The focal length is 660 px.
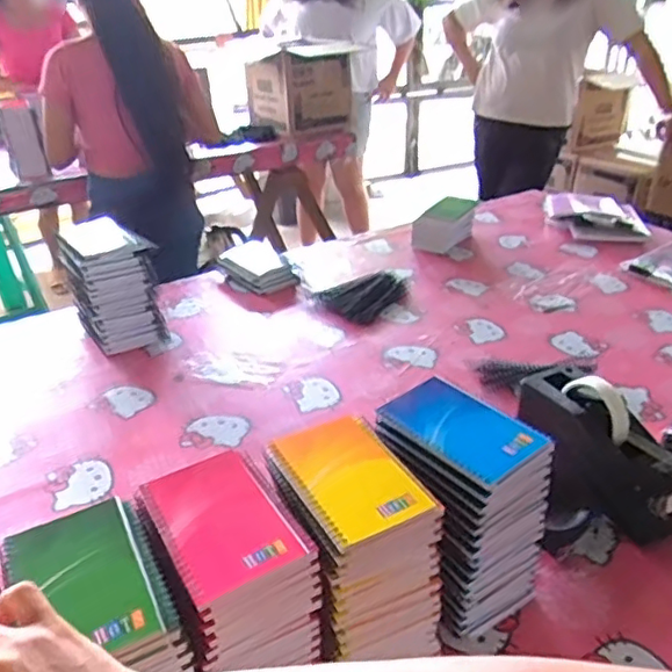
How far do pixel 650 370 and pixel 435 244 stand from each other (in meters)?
0.566

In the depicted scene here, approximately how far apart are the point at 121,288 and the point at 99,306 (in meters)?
0.043

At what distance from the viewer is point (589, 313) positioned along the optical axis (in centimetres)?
110.3

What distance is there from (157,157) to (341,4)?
131.0 centimetres

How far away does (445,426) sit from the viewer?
0.566 meters

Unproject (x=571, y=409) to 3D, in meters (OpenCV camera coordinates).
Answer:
(0.260, 0.081, 0.723)

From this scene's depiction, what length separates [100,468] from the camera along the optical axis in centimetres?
78.9

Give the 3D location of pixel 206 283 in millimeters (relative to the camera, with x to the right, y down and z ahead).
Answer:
(-248, -100, 1255)

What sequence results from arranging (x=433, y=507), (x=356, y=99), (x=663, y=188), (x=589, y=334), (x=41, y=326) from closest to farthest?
(x=433, y=507) < (x=589, y=334) < (x=41, y=326) < (x=663, y=188) < (x=356, y=99)

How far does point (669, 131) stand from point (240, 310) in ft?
5.560

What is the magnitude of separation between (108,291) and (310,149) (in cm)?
148.9

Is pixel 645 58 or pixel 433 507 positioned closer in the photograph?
pixel 433 507

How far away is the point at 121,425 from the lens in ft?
2.840

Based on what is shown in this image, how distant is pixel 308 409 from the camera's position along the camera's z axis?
884 mm

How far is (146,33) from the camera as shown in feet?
5.532

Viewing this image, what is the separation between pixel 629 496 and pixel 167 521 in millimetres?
467

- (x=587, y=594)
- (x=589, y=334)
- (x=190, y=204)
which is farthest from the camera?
(x=190, y=204)

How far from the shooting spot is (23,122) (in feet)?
6.088

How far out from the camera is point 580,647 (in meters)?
0.567

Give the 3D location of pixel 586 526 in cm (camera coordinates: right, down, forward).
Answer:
(26.2, 19.9, 68.5)

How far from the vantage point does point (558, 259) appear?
131.4 cm

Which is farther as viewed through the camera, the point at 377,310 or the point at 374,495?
the point at 377,310

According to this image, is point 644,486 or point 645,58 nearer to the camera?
point 644,486
